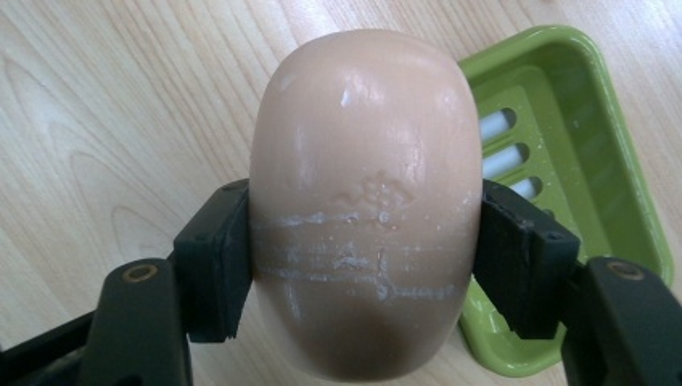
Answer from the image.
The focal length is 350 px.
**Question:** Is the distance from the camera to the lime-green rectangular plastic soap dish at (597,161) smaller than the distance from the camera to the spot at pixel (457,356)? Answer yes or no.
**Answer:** yes

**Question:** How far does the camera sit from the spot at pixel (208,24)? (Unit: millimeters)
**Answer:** approximately 155 mm

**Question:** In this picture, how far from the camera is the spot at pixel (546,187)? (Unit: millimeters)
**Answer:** approximately 165 mm

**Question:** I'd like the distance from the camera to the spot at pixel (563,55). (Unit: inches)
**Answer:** approximately 5.4 in

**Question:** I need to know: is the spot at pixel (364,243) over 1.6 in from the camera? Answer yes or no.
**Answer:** yes

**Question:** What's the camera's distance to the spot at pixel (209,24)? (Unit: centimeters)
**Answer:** approximately 15.5 cm

